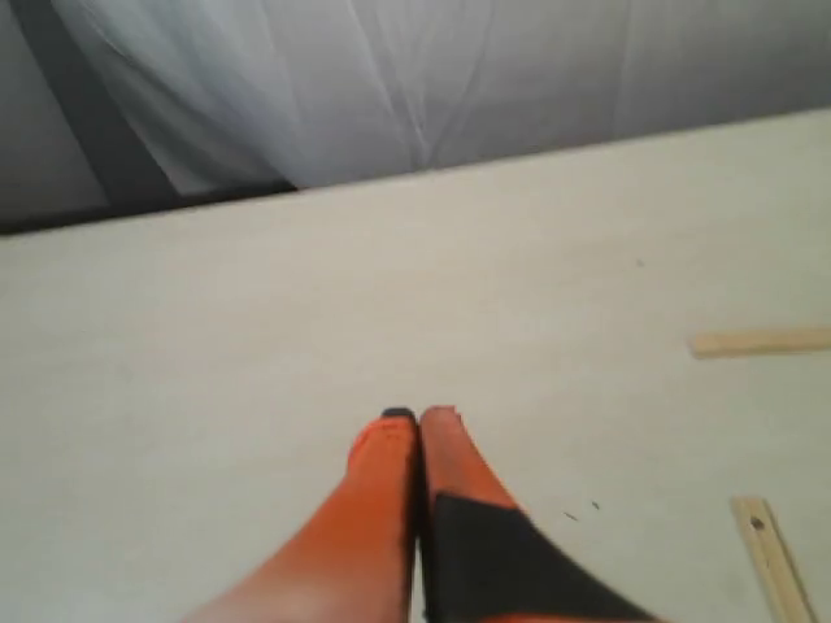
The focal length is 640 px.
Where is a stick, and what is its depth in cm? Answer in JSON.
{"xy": [783, 596], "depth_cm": 36.0}
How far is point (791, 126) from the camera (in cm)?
69.8
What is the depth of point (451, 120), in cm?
79.9
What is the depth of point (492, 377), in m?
0.487
